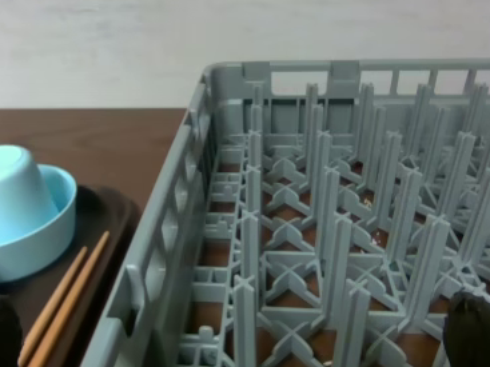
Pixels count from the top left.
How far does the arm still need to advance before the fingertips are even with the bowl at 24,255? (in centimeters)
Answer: About 20.2 centimeters
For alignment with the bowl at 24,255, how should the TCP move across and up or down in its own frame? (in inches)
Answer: Left 6.0 inches; down 4.8 inches
